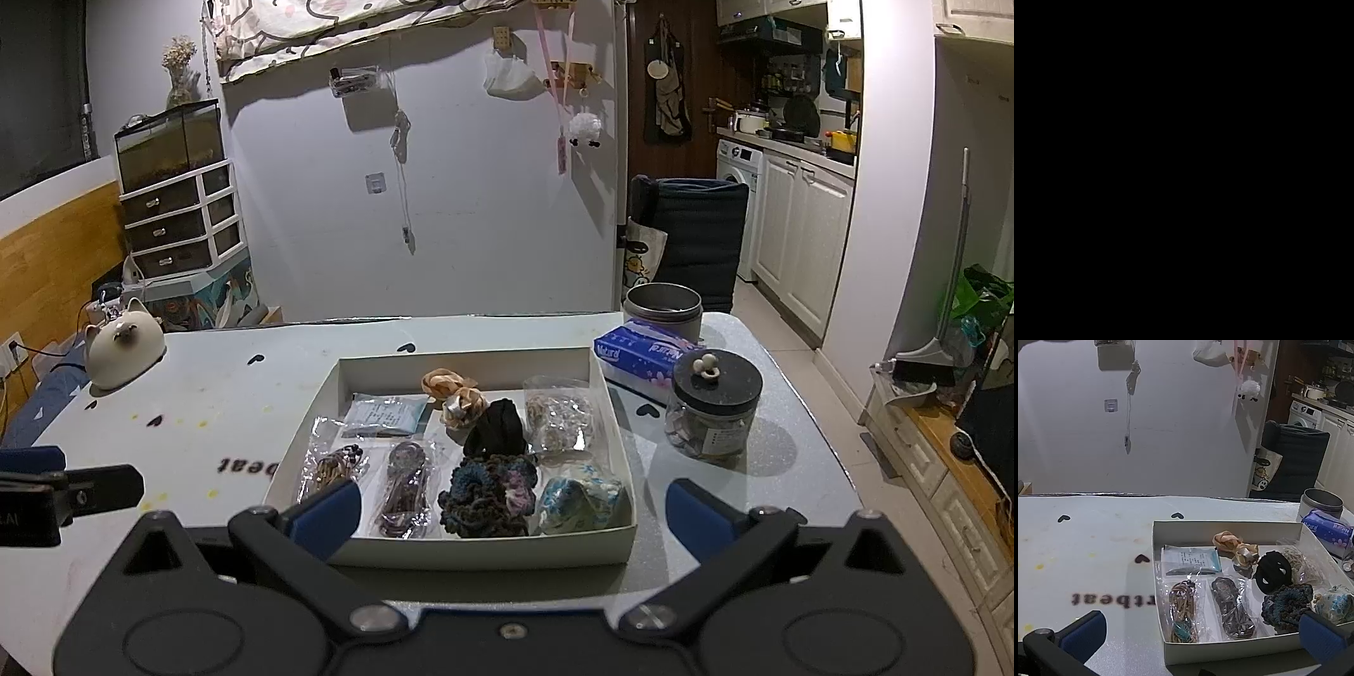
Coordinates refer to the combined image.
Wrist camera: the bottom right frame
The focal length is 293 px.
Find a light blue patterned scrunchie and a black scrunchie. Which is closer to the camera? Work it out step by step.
Light blue patterned scrunchie: at (1338, 602), depth ≈ 39.0 cm
Black scrunchie: at (1274, 570), depth ≈ 48.9 cm
Compare the depths: 39.0 < 48.9
Closer: light blue patterned scrunchie
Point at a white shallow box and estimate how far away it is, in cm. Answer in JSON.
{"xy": [1226, 647], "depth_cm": 34.2}
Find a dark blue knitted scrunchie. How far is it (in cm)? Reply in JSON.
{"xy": [1286, 606], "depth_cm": 40.8}
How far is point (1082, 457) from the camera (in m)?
1.22
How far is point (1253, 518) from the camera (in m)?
0.70
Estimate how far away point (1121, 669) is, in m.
0.34
